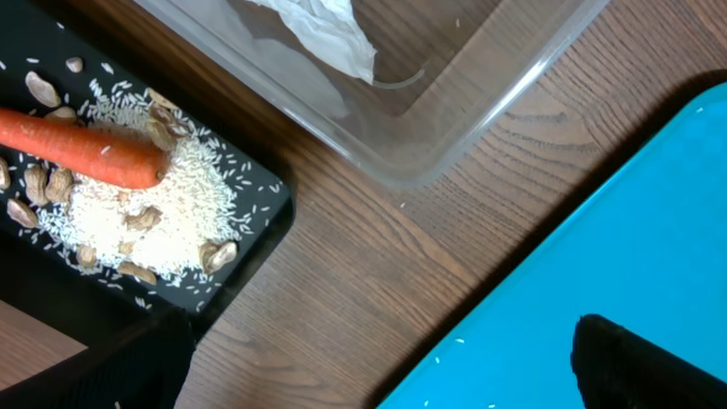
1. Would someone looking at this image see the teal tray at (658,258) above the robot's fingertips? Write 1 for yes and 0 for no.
1.
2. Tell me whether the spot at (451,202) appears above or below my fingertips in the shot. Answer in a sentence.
In the shot, the spot at (451,202) is above the fingertips.
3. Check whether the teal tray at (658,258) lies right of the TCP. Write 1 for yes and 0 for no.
1
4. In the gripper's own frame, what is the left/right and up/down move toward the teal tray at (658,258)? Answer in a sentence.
Shift 7.8 inches to the right and 3.9 inches down.
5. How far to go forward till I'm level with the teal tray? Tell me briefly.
6.5 inches in the pointing direction.
